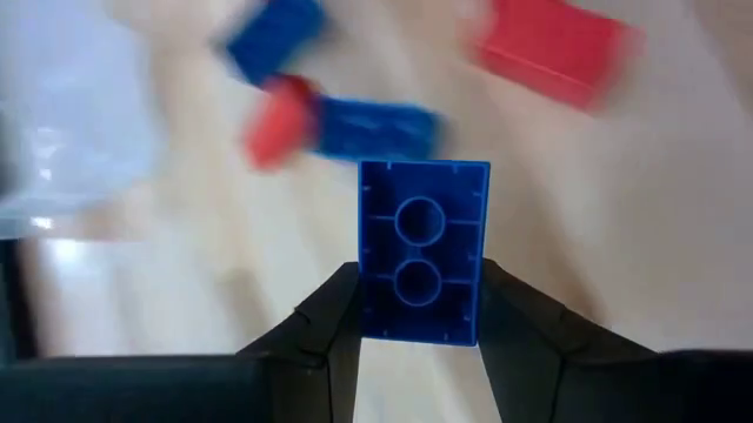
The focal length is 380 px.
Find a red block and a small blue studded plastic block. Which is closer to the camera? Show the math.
Red block: pixel (553, 46), depth ≈ 16.3 cm
Small blue studded plastic block: pixel (421, 197), depth ≈ 9.0 cm
Compare the depths: 9.0 < 16.3
Answer: small blue studded plastic block
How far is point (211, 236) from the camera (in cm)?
26.0
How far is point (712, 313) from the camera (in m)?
0.161
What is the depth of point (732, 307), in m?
0.159
